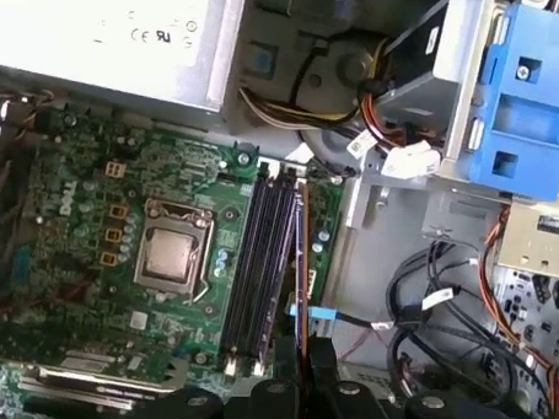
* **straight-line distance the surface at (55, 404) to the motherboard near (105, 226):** 14.3 cm
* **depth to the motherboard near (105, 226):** 36.3 cm
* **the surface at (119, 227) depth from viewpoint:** 36.3 cm
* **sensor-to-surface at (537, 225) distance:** 23.4 cm
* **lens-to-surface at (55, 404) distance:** 36.6 cm
